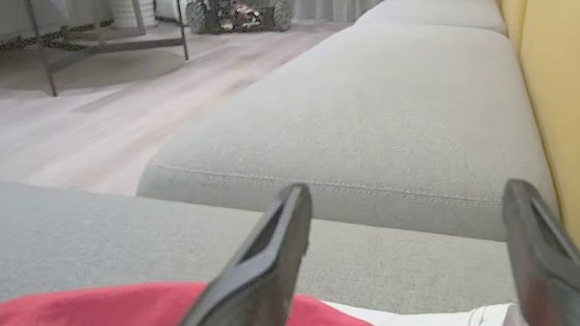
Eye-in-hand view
Depth to the point at (108, 87), please.
(a) 454.1 cm (b) 226.1 cm
b
Find the distance between the point at (274, 230) and the camera.
(a) 4.6 cm (b) 9.9 cm
b
Who's closer to the camera, the point at (414, 157) or the point at (195, 215)?
(a) the point at (195, 215) (b) the point at (414, 157)
a
